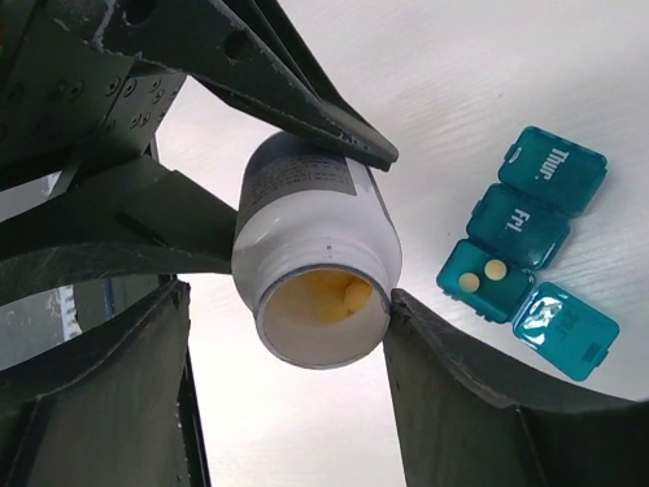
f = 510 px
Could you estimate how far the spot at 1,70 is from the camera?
10 cm.

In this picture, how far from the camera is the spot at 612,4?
24 cm.

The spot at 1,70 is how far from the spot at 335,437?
26 cm.

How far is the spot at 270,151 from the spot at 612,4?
19 cm.

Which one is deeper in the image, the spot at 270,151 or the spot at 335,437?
The spot at 335,437.

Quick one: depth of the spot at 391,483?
28 cm.

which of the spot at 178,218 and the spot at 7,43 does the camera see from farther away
The spot at 178,218.

